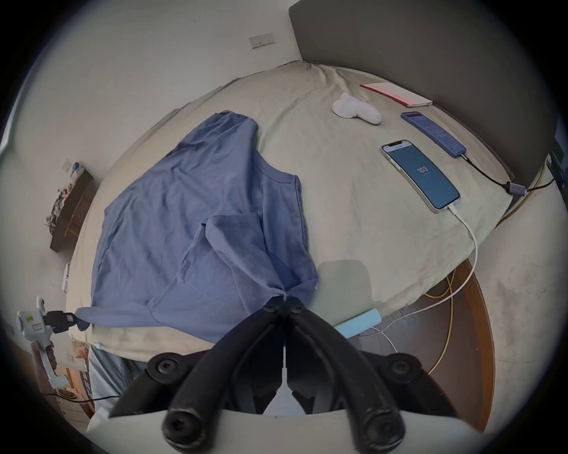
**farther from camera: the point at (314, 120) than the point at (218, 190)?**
yes

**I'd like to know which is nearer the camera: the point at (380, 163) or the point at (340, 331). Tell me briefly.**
Closer: the point at (340, 331)

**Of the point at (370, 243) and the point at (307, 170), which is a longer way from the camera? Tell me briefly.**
Looks like the point at (307, 170).

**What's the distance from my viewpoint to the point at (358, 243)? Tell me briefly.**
Depth: 6.9 inches.

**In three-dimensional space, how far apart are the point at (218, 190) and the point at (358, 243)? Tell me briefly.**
Roughly 9.0 inches in a straight line.

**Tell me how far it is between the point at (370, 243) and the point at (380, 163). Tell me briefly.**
I'd say 5.5 inches.

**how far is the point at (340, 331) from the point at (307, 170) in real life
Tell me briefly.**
They're about 8.7 inches apart.

